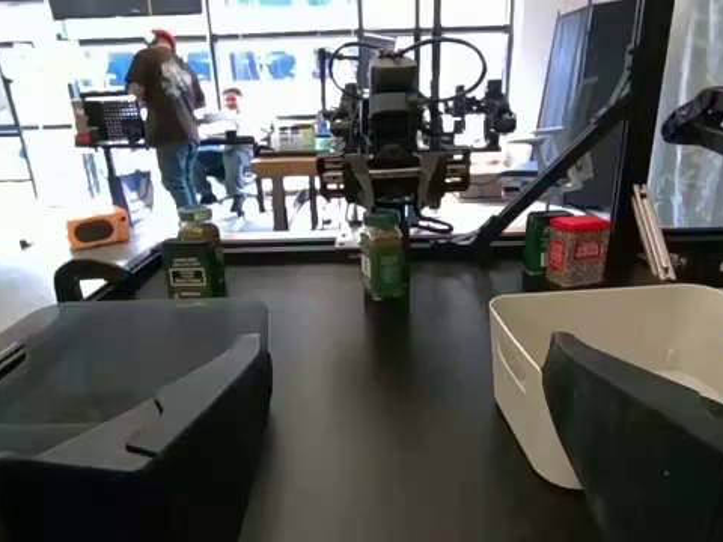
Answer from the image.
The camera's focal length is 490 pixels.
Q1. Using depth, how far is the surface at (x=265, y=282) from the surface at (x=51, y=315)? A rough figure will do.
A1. 261 mm.

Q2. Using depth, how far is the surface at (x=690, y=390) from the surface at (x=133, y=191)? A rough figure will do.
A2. 3766 mm.

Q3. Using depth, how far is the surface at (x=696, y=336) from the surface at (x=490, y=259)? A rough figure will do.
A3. 322 mm.

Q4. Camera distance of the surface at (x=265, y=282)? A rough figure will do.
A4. 624 mm.

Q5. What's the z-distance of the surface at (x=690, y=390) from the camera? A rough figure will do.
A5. 76 mm.

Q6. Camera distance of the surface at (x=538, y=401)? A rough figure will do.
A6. 307 mm.

